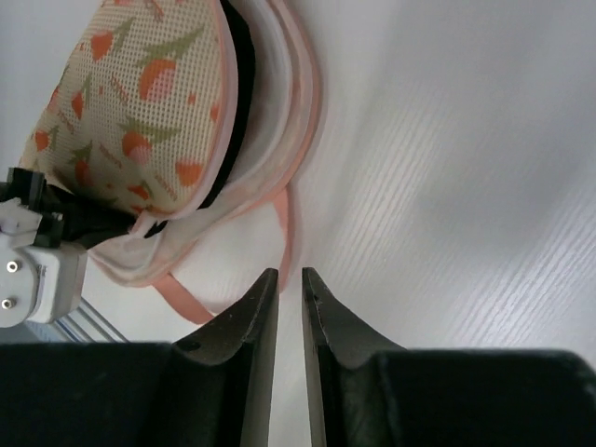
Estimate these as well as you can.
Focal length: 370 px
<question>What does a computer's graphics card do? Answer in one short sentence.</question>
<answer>It produces the images that are shown on the screen.</answer>
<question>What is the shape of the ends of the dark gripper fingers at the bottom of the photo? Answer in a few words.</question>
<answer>Narrow and tapered</answer>
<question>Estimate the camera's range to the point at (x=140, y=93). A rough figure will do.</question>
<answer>23 cm</answer>
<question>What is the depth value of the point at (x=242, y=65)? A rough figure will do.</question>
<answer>22 cm</answer>
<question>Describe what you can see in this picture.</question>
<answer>A fabric item with a printed fruit pattern and pink edging lies on a plain, pale surface. Dark gripper fingers reach in from the bottom, and another mechanical gripper with a white body touches the fabric from the left.</answer>
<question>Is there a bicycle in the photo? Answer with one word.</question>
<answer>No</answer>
